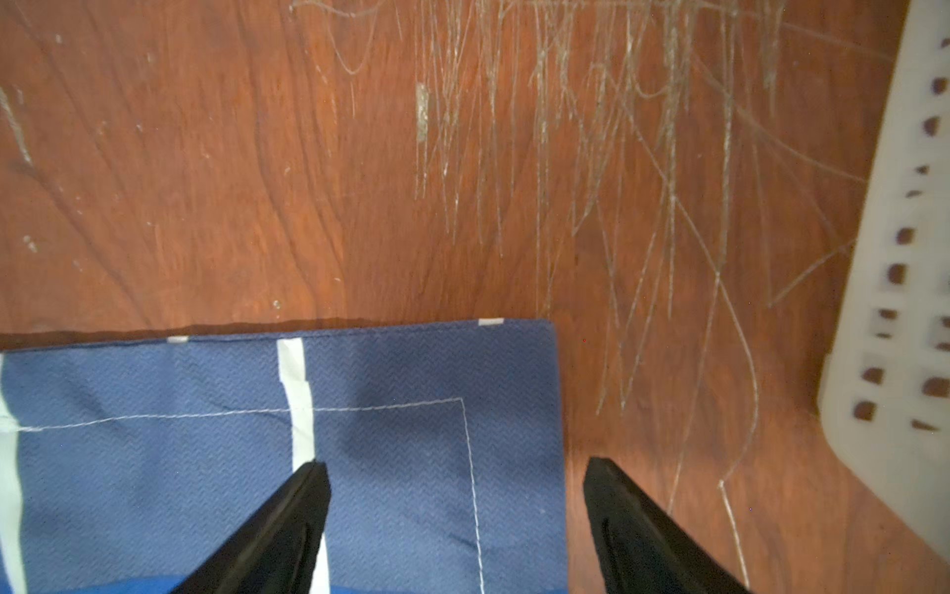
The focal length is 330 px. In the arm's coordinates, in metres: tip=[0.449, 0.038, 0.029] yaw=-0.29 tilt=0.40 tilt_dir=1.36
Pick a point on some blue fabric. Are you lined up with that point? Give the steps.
Blue fabric: pixel (140, 491)
Going straight down, the gripper lands at: (467, 451)
Gap right in the picture ≈ -0.117 m
Gap up in the picture ≈ -0.018 m
Picture right, in the arm's axes = (cos(yaw), sin(yaw)) = (cos(-0.29), sin(-0.29)) = (0.958, -0.286)
Picture up, in the arm's axes = (-sin(yaw), cos(yaw)) = (0.286, 0.958)
Move = gap right · picture right + gap up · picture up = -0.117 · (0.958, -0.286) + (-0.018) · (0.286, 0.958) = (-0.117, 0.016) m
New position = tip + move = (0.449, 0.038) + (-0.117, 0.016) = (0.332, 0.054) m
Length of the move = √((-0.117)² + 0.016²) = 0.118 m
Lined up (within 0.02 m)? 0.118 ≥ 0.02, so no
